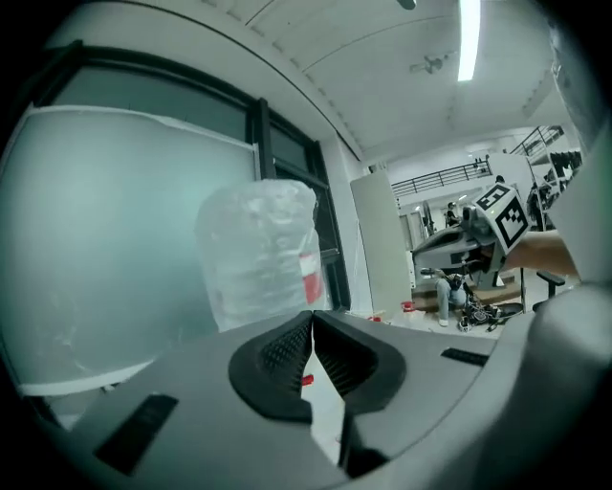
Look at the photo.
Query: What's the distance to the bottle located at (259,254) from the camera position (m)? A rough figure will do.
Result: 0.23 metres
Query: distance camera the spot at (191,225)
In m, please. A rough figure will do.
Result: 0.57 metres
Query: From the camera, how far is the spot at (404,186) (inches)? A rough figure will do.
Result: 204 inches
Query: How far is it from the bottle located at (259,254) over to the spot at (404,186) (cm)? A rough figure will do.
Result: 687 centimetres
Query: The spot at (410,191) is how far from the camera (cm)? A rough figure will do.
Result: 505 centimetres
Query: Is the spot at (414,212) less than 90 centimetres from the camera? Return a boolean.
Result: false
